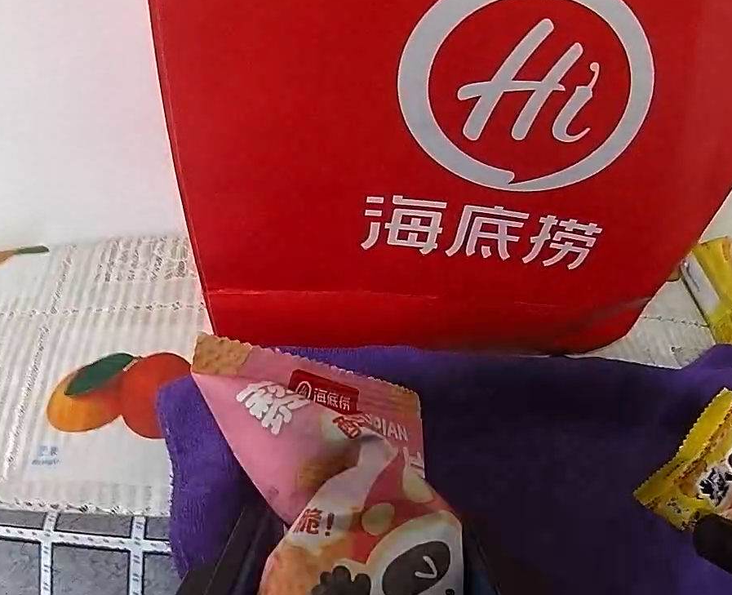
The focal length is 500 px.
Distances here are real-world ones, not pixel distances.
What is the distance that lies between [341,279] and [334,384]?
0.299ft

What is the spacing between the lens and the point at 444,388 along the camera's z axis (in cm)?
21.3

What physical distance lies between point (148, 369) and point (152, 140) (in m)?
0.132

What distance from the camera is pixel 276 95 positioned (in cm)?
14.4

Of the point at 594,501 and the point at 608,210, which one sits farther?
the point at 594,501

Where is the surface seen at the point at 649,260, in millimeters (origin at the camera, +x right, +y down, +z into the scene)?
(129, -22, 205)

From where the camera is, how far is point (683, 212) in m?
0.182

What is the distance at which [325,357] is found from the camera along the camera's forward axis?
20.6 centimetres

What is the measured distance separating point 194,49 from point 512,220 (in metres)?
0.127

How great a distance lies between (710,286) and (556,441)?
7.82 inches

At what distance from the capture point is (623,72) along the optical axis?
0.442ft

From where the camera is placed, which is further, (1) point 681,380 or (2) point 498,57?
(1) point 681,380

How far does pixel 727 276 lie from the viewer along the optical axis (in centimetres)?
29.1

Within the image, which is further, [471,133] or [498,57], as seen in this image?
[471,133]

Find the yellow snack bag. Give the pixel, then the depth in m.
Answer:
(726, 472), 0.155 m

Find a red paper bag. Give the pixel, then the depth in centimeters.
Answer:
(485, 96), 14.5 centimeters

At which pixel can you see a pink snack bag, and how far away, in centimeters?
[351,545], 8.2 centimeters

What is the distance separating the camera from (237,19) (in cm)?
12.2

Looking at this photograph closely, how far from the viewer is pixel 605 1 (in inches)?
4.59

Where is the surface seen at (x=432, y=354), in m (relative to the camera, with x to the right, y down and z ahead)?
(0.028, 0.024, 0.215)

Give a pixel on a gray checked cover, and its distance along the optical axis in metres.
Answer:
(45, 561), 0.159 metres
